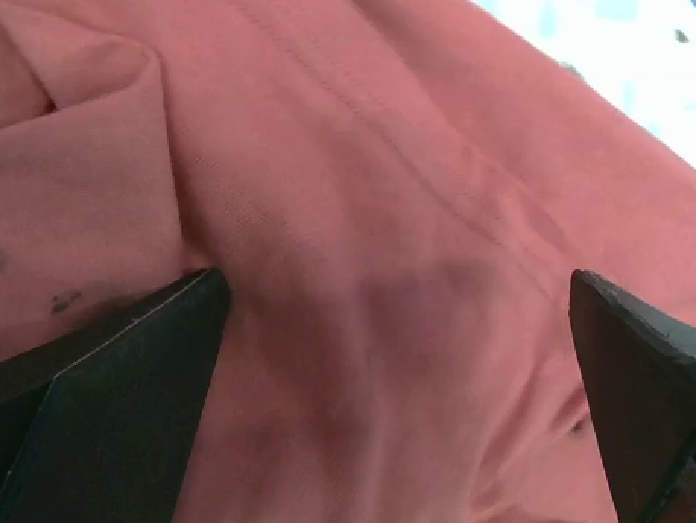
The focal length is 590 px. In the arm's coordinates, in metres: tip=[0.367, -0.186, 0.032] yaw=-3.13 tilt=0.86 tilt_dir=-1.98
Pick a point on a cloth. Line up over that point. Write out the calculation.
Cloth: at (186, 75)
Where the gripper would land: (373, 273)
Gap right in the image ~ -0.046 m
Gap up in the image ~ 0.051 m
Image right, in the arm's axes = (cos(yaw), sin(yaw)) = (cos(-3.13), sin(-3.13)) = (-1.000, -0.012)
Image up, in the arm's axes = (-sin(yaw), cos(yaw)) = (0.012, -1.000)
Move = gap right * image right + gap up * image up = -0.046 * (-1.000, -0.012) + 0.051 * (0.012, -1.000) = (0.047, -0.050) m
Target = tip + move = (0.367, -0.186) + (0.047, -0.050) = (0.414, -0.236) m
Distance to move = sqrt(0.047**2 + (-0.050)**2) = 0.069 m
Lined up to begin with (within 0.02 m)? 0.069 >= 0.02, so no
